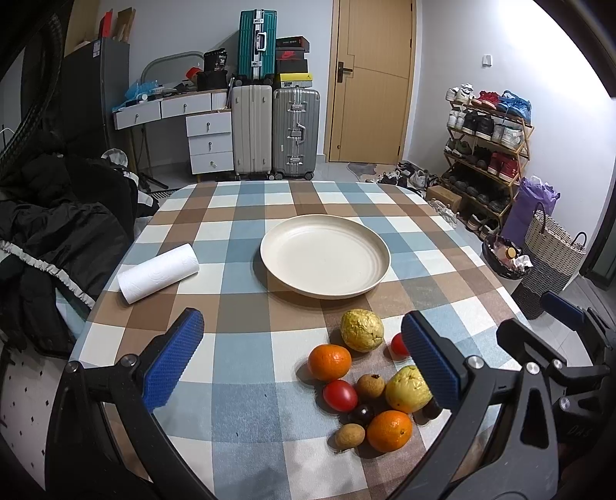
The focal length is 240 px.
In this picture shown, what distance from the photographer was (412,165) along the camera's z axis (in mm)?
2234

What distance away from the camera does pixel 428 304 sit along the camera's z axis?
29.5 cm

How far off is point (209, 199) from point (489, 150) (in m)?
1.734

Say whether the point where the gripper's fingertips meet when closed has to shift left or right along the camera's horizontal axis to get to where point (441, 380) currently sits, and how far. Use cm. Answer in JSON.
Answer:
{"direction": "right", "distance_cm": 5.0}

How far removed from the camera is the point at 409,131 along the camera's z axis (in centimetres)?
214.8

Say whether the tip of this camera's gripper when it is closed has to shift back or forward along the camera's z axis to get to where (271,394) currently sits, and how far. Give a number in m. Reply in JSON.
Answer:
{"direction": "forward", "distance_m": 0.065}

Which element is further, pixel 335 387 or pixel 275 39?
pixel 275 39

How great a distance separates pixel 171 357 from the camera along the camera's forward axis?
7.3 cm

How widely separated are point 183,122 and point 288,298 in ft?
6.570

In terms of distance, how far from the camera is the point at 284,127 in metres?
1.538

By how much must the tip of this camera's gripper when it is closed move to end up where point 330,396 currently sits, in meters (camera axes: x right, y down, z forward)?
(0.026, 0.105, 0.049)

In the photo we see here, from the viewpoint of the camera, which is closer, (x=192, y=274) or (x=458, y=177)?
(x=192, y=274)

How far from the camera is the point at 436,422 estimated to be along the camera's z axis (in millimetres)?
158

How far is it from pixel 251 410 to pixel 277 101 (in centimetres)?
169.9

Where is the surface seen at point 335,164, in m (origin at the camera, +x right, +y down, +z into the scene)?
(0.322, -0.752, 2.206)

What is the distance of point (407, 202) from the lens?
1.874 feet

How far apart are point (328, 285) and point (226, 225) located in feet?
0.758

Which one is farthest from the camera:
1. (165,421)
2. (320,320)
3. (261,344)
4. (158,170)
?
(158,170)

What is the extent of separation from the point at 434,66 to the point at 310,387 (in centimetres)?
259.4

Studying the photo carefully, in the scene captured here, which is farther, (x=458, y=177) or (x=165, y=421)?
(x=458, y=177)

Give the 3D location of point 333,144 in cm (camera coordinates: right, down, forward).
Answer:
(31.0, -95.0, 214.5)

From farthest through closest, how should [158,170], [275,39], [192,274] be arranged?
1. [158,170]
2. [275,39]
3. [192,274]

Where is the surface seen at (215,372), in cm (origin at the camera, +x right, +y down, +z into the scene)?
(-9.0, 13.6, 20.8)

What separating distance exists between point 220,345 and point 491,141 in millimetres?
1685

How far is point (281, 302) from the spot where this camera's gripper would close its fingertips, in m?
0.173

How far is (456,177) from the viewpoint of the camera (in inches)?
56.55

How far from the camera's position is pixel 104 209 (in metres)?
0.431
